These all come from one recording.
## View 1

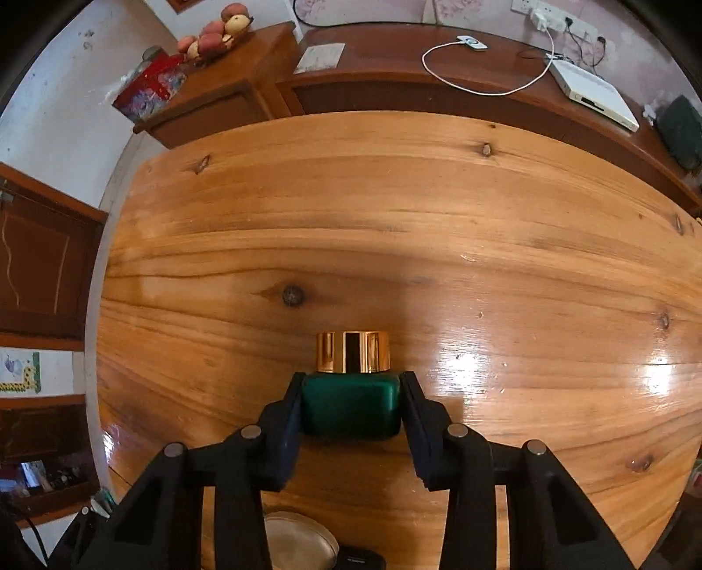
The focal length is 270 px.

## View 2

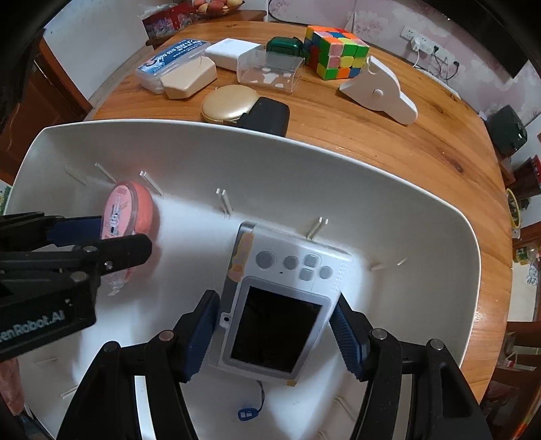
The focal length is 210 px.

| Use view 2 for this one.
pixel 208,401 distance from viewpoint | 4.5 in |
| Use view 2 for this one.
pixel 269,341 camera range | 3.8 in |
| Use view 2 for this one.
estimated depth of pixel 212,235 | 5.4 in |
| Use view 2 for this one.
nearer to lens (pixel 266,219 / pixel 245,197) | Pixel 245,197 |
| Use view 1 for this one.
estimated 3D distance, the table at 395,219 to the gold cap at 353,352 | 2.9 in |
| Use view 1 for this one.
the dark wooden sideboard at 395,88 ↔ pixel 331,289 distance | 28.1 in |
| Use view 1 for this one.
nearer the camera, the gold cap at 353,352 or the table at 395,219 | The gold cap |
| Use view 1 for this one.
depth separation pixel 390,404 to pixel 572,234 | 0.9 in |
